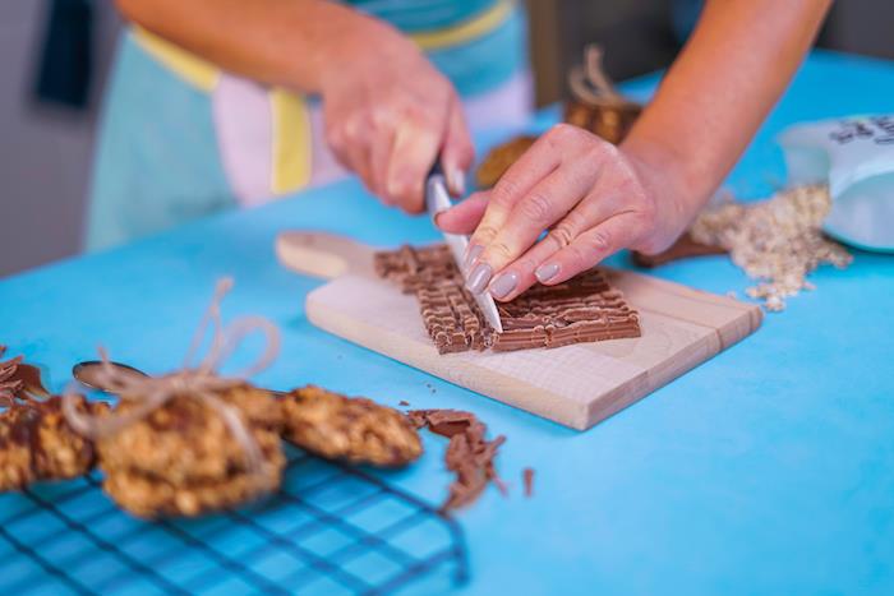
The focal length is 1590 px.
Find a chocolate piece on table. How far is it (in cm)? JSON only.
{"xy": [519, 317], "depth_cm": 85.1}
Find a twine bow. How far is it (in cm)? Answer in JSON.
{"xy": [185, 379], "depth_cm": 71.9}
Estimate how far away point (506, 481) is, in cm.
75.4
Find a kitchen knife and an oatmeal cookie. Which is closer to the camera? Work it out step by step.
Kitchen knife: pixel (456, 239), depth ≈ 91.6 cm
Oatmeal cookie: pixel (193, 438), depth ≈ 69.6 cm
Depths: 69.6 < 91.6
Closer to the camera: oatmeal cookie
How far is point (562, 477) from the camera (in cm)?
75.2
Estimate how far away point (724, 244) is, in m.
0.989
